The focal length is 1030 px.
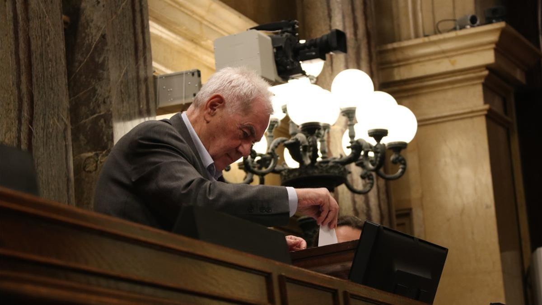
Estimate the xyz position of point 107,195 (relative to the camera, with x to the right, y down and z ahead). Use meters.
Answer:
(-0.55, 0.14, 3.44)

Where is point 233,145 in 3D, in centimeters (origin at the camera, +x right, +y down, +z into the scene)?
(-14, -3, 383)

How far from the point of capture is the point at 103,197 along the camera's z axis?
3.45 meters

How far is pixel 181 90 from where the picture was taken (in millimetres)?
7188

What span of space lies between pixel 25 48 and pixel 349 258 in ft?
7.07

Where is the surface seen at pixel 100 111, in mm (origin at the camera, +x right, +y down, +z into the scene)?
(-948, -226, 5727)

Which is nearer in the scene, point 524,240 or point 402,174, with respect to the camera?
point 402,174

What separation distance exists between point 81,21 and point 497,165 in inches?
197

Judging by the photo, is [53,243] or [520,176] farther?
[520,176]

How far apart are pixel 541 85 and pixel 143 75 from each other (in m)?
6.03

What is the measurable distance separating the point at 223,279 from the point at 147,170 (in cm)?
91

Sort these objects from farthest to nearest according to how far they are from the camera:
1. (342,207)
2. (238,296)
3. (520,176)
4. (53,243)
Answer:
1. (520,176)
2. (342,207)
3. (238,296)
4. (53,243)

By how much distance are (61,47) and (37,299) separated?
3425 millimetres

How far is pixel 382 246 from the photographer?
11.3 ft

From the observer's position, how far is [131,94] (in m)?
5.83

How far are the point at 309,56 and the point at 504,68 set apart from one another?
3.14 metres

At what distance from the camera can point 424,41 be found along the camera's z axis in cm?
958

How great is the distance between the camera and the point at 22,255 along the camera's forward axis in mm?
1979

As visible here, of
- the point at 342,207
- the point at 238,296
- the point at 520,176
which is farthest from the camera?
the point at 520,176

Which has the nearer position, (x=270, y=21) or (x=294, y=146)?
(x=294, y=146)

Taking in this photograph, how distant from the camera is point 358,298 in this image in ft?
10.3

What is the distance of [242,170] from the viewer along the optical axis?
27.3ft

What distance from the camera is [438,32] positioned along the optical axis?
9750 mm
